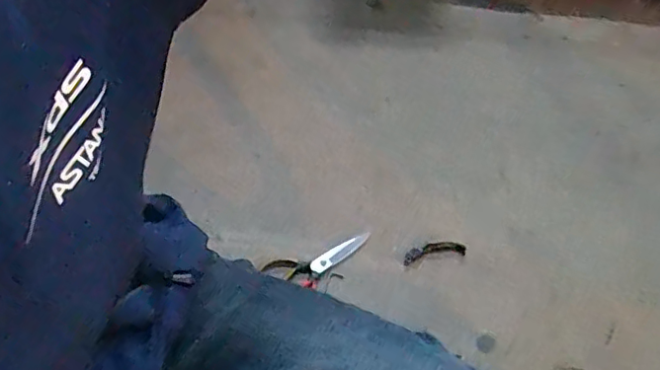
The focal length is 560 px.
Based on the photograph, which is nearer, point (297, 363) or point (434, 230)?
point (297, 363)

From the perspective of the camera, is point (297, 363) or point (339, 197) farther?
point (339, 197)

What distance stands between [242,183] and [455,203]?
41.2cm

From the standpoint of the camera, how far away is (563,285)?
101.7 centimetres

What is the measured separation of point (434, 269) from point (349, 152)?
29.1 cm

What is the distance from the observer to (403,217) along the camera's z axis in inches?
42.07

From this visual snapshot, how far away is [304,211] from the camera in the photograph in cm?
105.1

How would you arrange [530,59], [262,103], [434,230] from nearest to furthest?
[434,230]
[262,103]
[530,59]

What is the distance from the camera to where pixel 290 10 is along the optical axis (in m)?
1.372

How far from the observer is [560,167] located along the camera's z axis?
1.185m

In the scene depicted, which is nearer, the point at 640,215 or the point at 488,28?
the point at 640,215

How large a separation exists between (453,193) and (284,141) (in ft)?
1.140

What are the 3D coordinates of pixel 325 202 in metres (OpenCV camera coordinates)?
(-0.009, 0.033, 1.062)

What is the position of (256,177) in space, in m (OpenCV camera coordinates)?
(-0.141, -0.015, 1.072)

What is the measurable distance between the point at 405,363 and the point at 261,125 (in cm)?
77.7

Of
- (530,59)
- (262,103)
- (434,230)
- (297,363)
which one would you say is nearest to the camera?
(297,363)

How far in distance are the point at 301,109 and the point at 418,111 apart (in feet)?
0.810

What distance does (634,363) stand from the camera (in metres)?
0.941

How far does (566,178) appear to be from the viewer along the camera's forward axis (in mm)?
1177

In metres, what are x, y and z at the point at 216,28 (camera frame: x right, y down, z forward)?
(-0.266, -0.369, 1.315)

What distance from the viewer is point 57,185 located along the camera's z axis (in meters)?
0.236

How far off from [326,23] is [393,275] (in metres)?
0.649

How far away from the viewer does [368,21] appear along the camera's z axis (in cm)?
134.6
